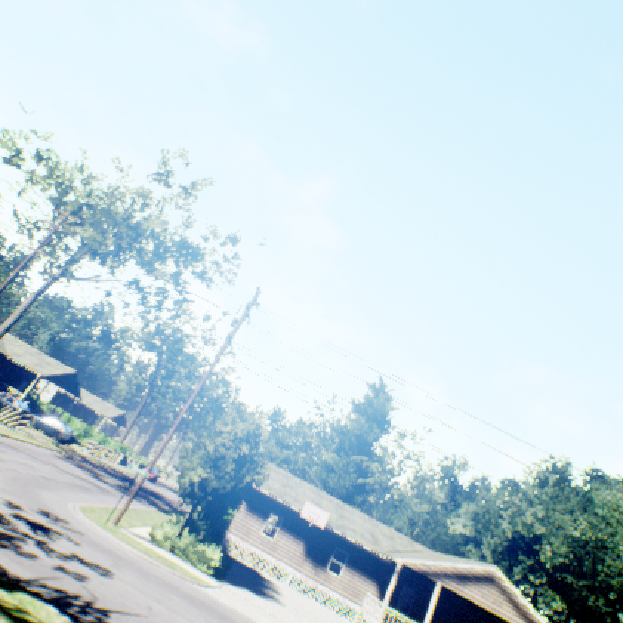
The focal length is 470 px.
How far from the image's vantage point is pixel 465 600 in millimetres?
31179

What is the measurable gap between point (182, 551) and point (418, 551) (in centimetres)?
2228

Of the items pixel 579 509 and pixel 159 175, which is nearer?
pixel 159 175

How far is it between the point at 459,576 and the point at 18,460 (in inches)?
973

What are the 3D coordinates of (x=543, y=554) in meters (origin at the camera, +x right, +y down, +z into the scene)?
(24.12, 25.19, 49.68)

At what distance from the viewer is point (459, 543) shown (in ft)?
264

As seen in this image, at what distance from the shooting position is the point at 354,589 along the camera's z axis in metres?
31.8

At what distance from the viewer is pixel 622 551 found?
2991cm

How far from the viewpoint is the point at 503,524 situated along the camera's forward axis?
54.2 metres

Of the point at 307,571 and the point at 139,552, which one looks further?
the point at 307,571

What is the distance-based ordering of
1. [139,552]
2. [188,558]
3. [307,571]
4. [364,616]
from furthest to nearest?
1. [307,571]
2. [364,616]
3. [188,558]
4. [139,552]

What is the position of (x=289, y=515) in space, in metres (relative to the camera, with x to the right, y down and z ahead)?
(-1.55, 14.18, 33.16)

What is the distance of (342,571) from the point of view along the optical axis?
32.1 m

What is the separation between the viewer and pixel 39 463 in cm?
2482

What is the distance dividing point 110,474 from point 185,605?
30.6 m

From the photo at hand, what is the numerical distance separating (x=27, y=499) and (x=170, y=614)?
23.0ft

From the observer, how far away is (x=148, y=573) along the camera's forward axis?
1514 cm

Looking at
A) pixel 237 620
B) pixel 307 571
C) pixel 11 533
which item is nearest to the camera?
pixel 11 533

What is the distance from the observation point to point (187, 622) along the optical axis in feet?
40.5

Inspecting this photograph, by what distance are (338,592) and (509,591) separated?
10716 millimetres

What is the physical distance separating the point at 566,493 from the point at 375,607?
40199mm

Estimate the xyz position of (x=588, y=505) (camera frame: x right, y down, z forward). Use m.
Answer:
(33.51, 23.47, 57.85)
